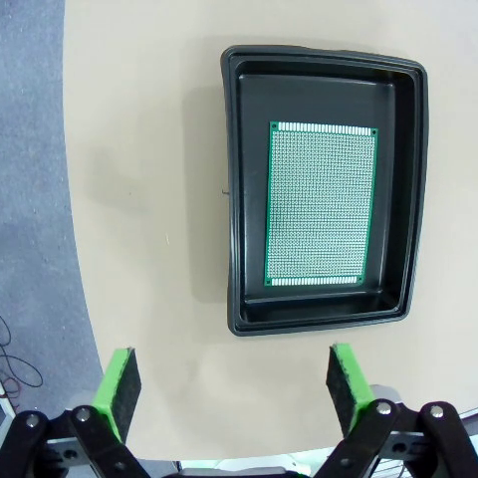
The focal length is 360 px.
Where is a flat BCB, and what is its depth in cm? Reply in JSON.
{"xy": [322, 204], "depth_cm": 25.2}
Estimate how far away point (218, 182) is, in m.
0.244
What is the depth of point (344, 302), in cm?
26.8
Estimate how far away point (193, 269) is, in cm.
26.2
